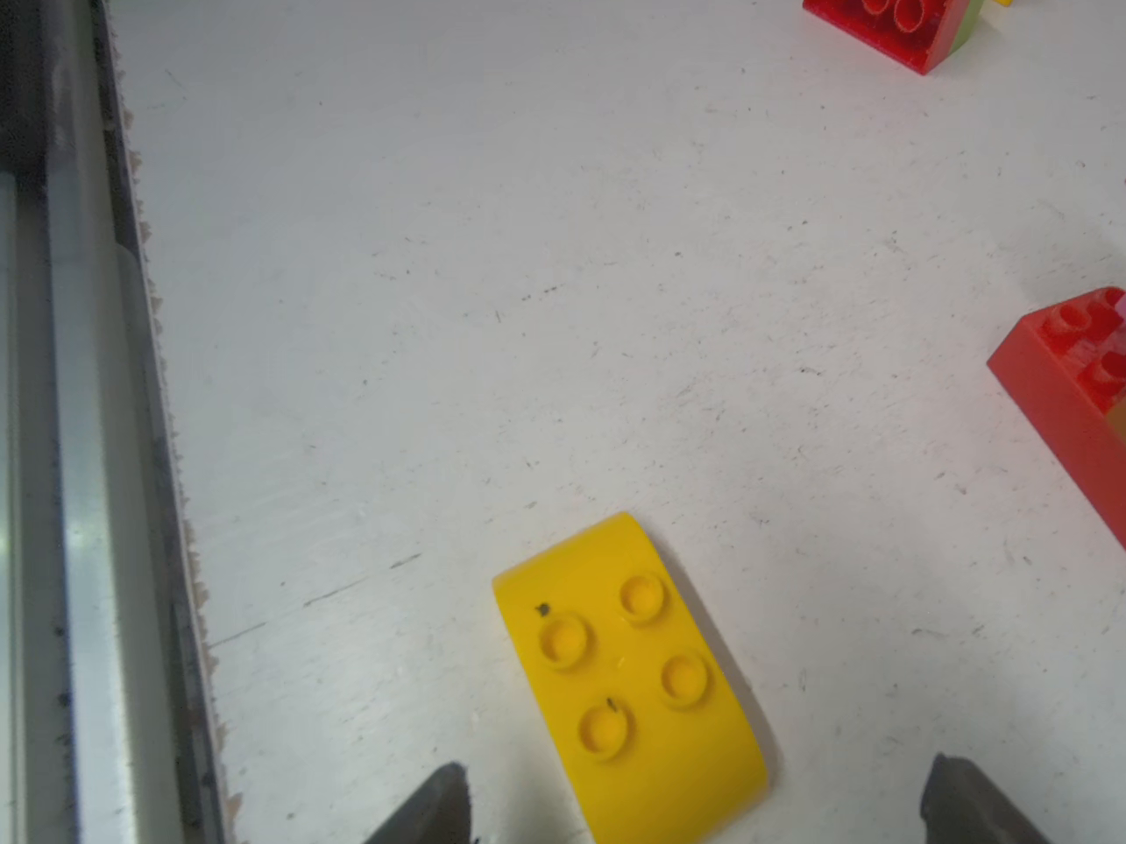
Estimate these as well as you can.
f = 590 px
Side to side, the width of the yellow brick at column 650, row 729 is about 3.1 centimeters.
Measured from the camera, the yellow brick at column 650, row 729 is 10.2 centimeters away.
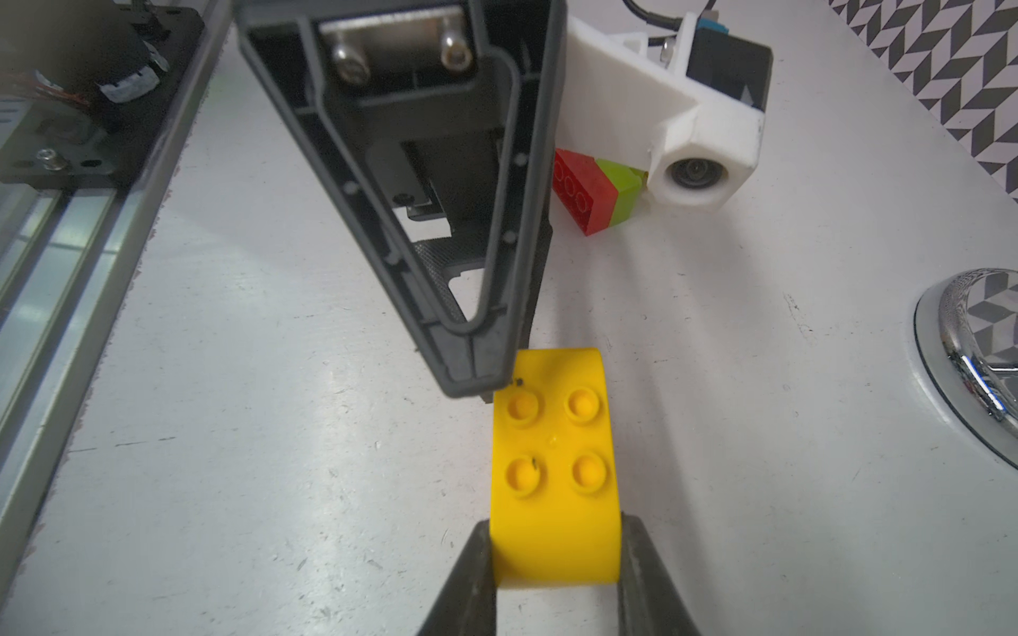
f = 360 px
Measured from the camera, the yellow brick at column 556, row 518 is 8.3 centimeters away.
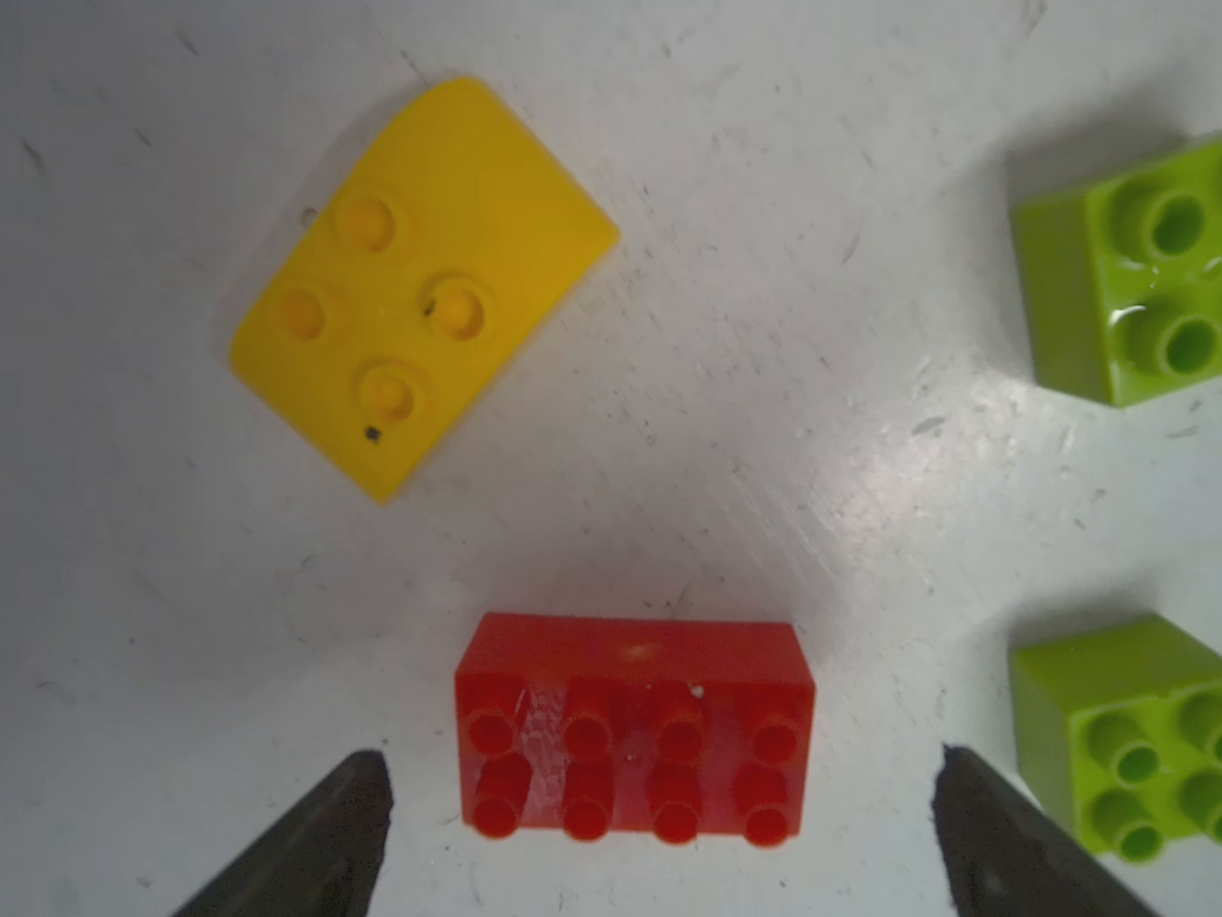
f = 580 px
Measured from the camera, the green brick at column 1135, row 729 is 10.1 centimeters away.
